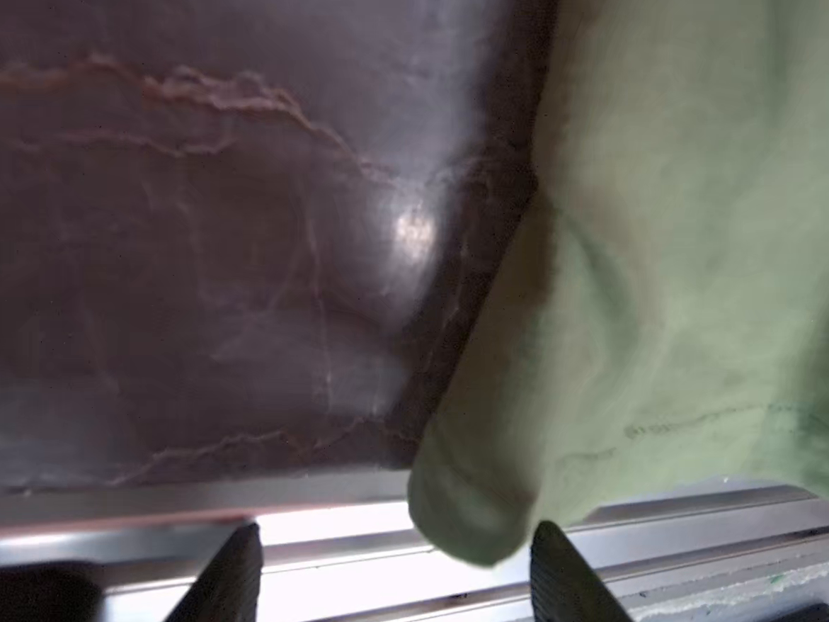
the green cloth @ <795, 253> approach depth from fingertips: 2.4 cm
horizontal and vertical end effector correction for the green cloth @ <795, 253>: right by 8.1 cm / up by 4.9 cm
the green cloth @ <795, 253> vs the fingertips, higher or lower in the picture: higher
